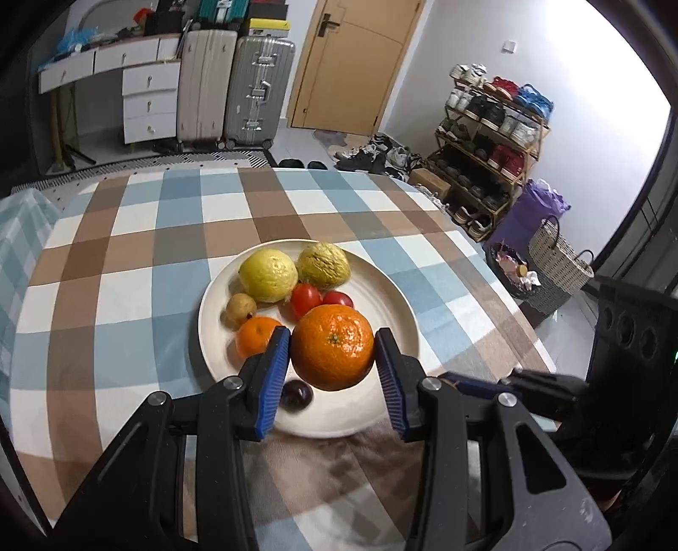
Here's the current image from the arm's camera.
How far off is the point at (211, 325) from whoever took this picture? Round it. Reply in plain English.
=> It's 0.2 m away.
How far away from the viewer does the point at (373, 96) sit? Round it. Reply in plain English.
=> 2.1 m, roughly.
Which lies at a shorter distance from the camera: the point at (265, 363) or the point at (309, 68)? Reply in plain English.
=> the point at (265, 363)
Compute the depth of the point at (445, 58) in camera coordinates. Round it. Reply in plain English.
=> Depth: 1.5 m.
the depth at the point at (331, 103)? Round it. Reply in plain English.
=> It's roughly 2.0 m from the lens.
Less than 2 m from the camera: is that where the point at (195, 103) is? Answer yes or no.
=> Yes
